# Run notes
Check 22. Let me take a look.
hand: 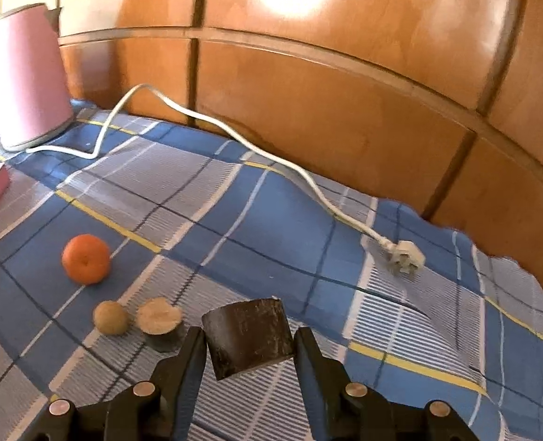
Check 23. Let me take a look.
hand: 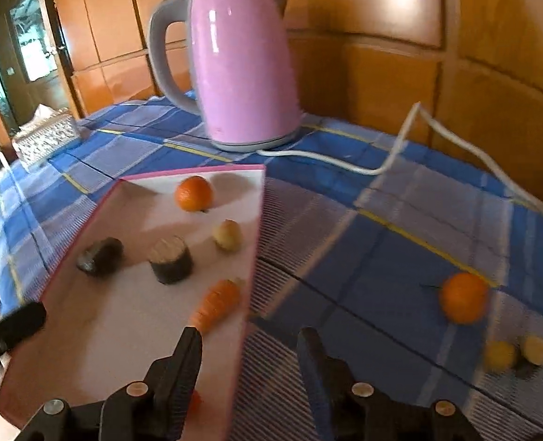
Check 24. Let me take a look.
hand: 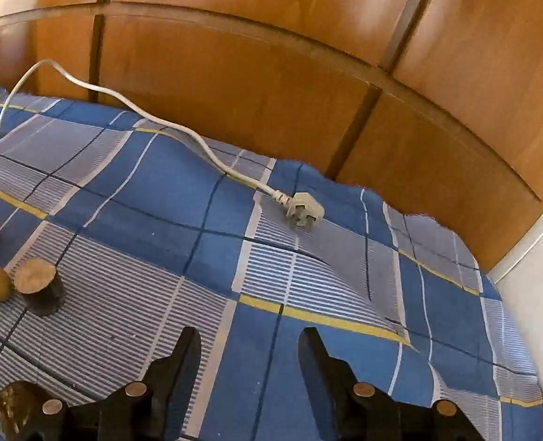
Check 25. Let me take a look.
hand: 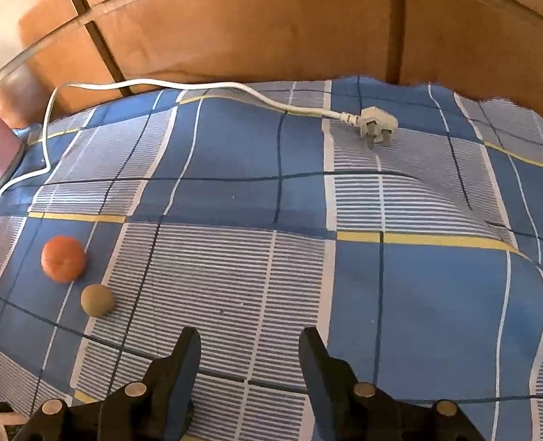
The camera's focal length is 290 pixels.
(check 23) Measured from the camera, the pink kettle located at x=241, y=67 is 32.6 centimeters away.
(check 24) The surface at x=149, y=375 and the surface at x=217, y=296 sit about 12.6 centimeters from each other.
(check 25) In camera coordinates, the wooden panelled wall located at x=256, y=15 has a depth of 27.9 centimeters.
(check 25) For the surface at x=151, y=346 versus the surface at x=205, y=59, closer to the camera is the surface at x=151, y=346.
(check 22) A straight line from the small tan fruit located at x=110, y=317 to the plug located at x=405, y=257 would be 27.0 centimeters long.
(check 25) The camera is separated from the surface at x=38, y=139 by 37.1 centimeters.
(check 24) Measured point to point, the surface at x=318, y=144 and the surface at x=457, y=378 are 32.9 centimeters apart.
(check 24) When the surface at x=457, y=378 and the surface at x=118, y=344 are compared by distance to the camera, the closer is the surface at x=118, y=344.
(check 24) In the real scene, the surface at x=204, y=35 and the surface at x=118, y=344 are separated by 34.9 centimeters, point to point.
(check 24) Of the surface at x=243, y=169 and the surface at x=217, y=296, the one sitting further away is the surface at x=243, y=169.
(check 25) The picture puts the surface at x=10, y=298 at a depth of 19.9 centimeters.
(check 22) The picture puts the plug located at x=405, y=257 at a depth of 27.0 centimeters.
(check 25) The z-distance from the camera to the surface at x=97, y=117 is 35.2 centimeters.
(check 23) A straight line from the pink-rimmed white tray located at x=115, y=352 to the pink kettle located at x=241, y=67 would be 33.8 centimeters long.
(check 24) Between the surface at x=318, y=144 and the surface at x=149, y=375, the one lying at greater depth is the surface at x=318, y=144.
